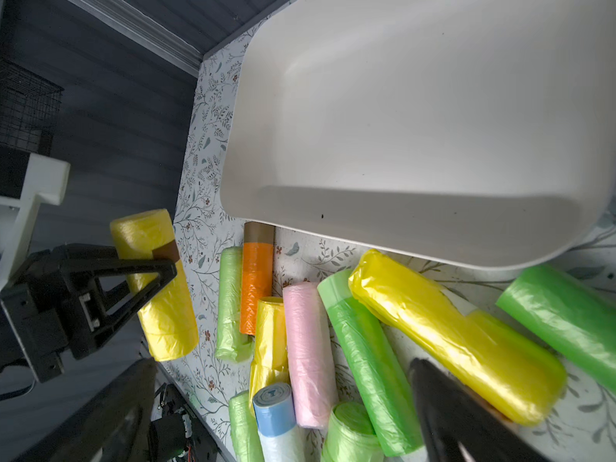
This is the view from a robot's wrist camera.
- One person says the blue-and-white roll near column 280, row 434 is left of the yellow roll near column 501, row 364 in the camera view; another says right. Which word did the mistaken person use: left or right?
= right
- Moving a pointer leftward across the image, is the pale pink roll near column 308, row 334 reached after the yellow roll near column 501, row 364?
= yes
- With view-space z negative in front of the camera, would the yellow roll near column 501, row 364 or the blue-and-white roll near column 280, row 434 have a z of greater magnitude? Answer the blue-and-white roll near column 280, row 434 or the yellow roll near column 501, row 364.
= the blue-and-white roll
